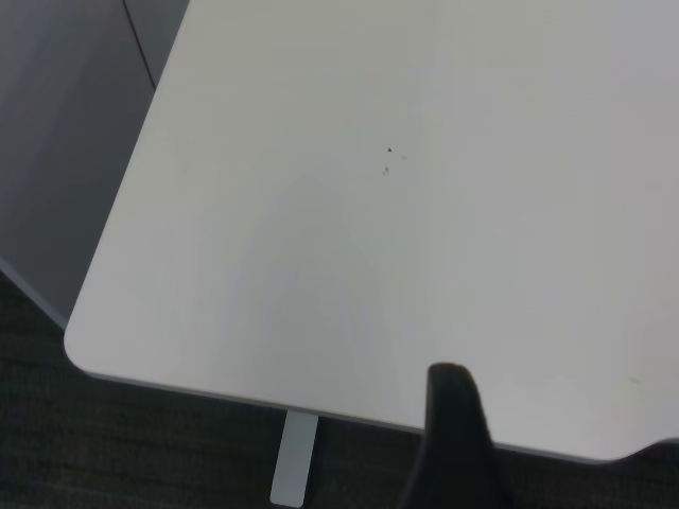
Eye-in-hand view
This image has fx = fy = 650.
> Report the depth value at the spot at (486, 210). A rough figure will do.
0.54 metres
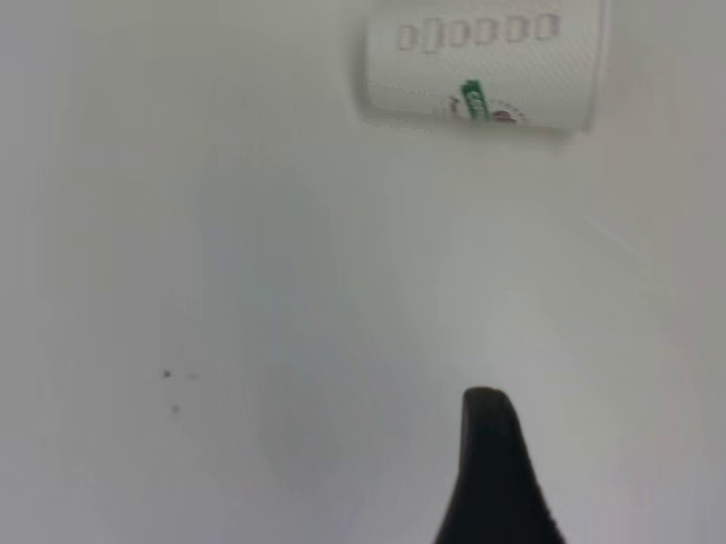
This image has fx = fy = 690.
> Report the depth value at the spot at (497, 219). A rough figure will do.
0.42 metres
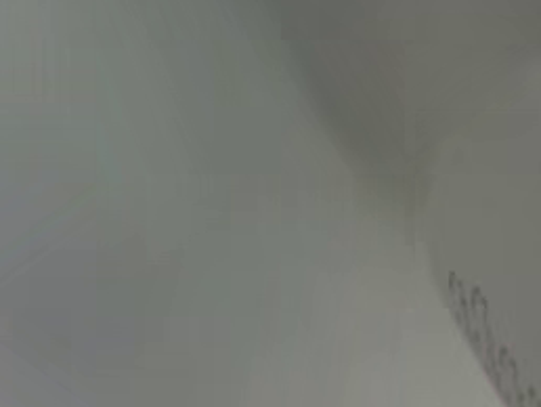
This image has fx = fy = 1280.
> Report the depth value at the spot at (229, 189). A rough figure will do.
0.27 metres
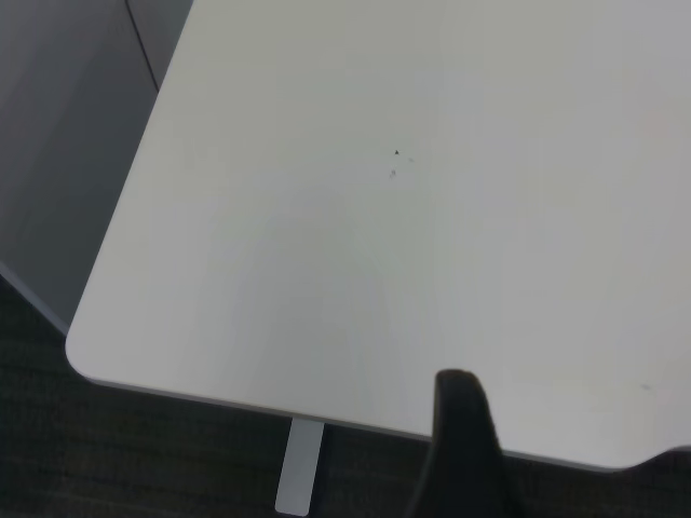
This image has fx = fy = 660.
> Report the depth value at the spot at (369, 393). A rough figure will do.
0.47 metres
